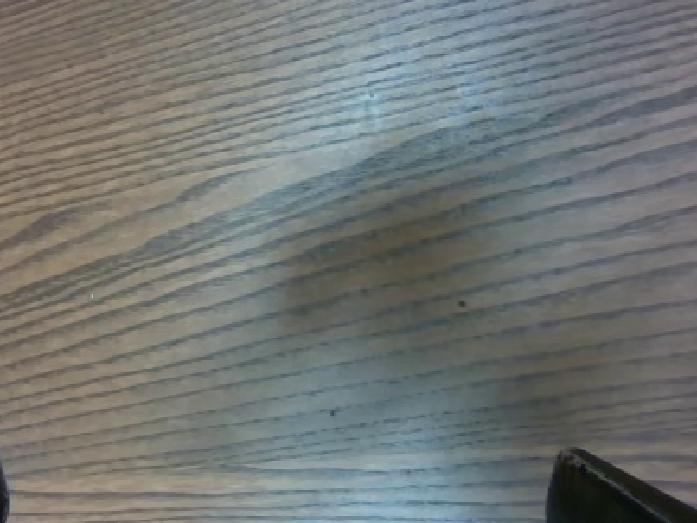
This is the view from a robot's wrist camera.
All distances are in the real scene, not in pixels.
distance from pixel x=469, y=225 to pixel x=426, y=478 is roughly 10 cm
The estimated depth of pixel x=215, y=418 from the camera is 23 cm.
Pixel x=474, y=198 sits 21 cm from the camera.
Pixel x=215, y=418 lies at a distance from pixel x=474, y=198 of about 14 cm.
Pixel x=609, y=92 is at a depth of 20 cm.
